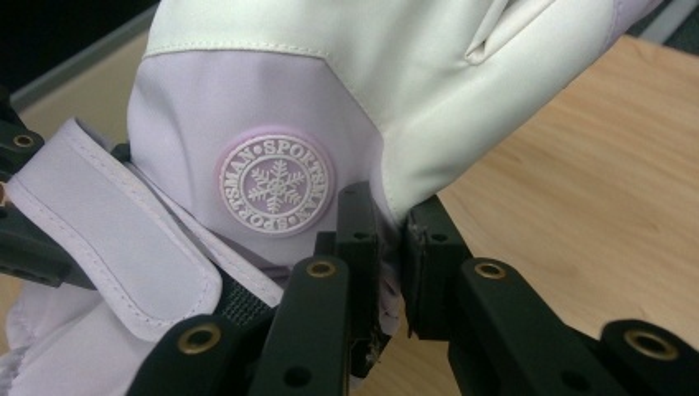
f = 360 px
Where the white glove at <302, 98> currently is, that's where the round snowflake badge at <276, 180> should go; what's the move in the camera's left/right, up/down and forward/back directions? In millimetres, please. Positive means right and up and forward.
+7, +18, -6
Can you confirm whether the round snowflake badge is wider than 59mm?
No.
